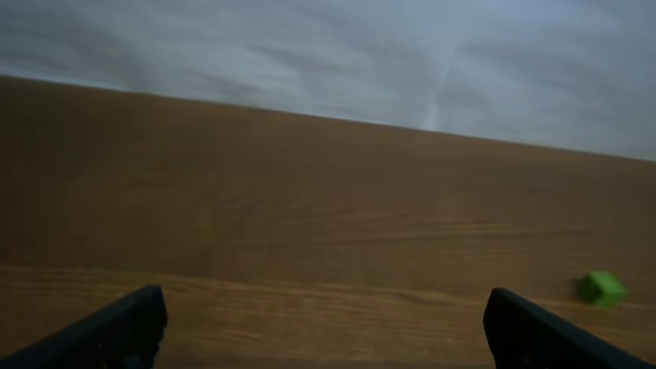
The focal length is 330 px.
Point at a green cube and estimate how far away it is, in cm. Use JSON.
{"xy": [602, 289], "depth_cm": 35.1}
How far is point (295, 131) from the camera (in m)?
0.580
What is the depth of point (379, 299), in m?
0.322
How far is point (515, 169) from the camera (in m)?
0.594
